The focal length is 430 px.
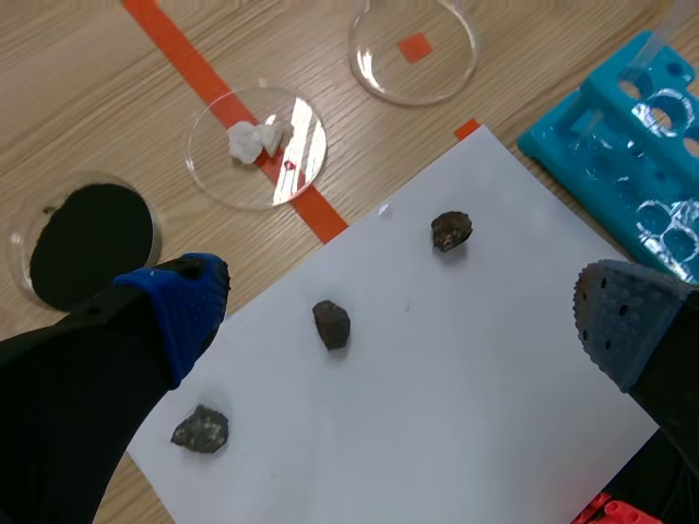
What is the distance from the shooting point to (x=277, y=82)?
0.29 meters

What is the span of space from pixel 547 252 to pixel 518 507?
14.9cm

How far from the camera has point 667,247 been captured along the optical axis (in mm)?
254

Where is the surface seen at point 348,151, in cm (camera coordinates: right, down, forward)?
(-0.3, -7.8, 28.3)

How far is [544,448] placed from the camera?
24.2 centimetres

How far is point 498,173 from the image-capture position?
0.28m

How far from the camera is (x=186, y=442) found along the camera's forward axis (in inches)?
8.73

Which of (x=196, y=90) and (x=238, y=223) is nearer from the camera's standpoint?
(x=238, y=223)

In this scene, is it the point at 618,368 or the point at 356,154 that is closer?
the point at 618,368

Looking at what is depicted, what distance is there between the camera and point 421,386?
248 mm

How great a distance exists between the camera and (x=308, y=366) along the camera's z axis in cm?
25.0

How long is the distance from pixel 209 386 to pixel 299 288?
0.08 m

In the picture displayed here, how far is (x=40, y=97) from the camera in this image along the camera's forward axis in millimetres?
287

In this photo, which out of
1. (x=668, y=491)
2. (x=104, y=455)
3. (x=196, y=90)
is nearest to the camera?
(x=104, y=455)

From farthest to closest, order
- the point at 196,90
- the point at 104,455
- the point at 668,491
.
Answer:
the point at 196,90, the point at 668,491, the point at 104,455

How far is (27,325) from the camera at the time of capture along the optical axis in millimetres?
251

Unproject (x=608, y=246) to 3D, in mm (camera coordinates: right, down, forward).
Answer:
(160, -15, 268)

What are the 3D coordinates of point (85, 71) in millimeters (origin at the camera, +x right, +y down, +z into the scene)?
(-184, -137, 292)

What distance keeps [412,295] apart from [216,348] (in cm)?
12.0

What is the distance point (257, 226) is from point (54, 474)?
215 millimetres

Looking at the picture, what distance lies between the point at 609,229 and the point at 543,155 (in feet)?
0.21

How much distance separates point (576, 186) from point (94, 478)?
0.28 metres
